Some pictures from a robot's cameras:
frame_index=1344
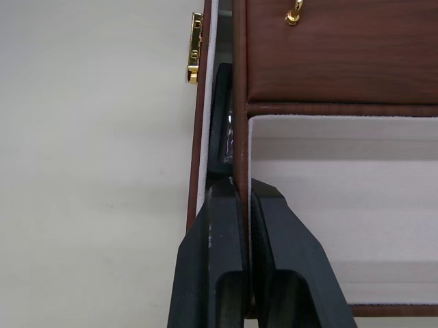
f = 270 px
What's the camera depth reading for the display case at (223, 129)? 5.0 inches
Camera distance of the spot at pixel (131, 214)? 6.7 inches
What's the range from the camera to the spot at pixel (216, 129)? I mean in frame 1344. 5.0 inches
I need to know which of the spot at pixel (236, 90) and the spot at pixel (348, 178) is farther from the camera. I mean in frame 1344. the spot at pixel (348, 178)
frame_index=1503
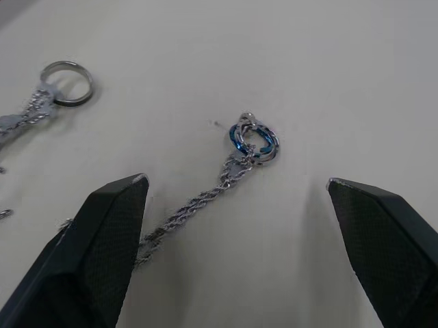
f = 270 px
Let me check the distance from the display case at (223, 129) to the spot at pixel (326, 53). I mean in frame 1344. 2.1 inches
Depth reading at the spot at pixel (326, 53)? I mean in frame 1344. 3.5 inches
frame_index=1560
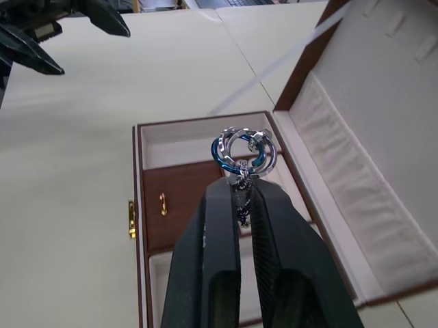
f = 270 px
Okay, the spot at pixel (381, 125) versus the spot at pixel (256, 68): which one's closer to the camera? the spot at pixel (381, 125)
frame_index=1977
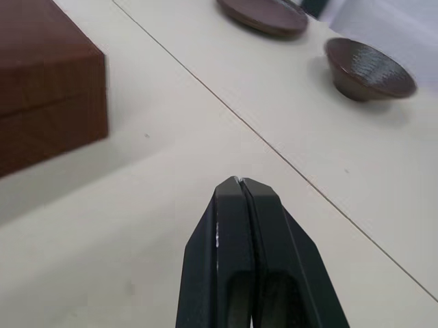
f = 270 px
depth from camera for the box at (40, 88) 6.3 inches
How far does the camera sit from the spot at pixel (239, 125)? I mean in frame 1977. 11.4 inches
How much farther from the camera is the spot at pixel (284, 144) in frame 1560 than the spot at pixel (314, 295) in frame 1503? 7.6 inches
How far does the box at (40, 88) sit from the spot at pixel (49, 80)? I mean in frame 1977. 0.3 inches
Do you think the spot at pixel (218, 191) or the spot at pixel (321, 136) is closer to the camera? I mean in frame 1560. the spot at pixel (218, 191)
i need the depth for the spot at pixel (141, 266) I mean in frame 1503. 4.1 inches
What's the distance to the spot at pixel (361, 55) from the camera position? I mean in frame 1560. 9.1 inches
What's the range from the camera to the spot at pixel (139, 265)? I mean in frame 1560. 8.4 inches
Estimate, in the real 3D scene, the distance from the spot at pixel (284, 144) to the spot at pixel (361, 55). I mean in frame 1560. 4.4 inches
